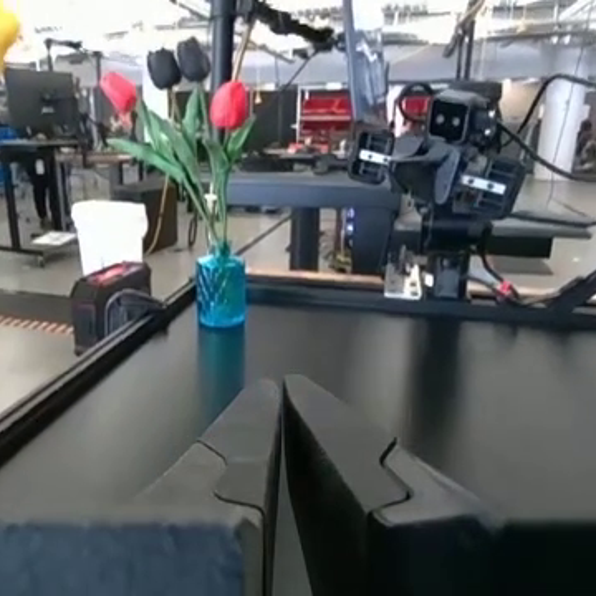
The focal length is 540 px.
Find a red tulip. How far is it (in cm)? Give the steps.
Position in the image: (230, 98)
Edges: (229, 81), (229, 129)
Size in the image = 129 − 81 = 48 px
True size ≈ 4.2 cm
Depth = focal length × true size / size in the image = 540 × 4.2 / 48 = 47.2 cm
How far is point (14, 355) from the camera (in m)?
2.617
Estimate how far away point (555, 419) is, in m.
0.463
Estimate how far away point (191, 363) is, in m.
0.576
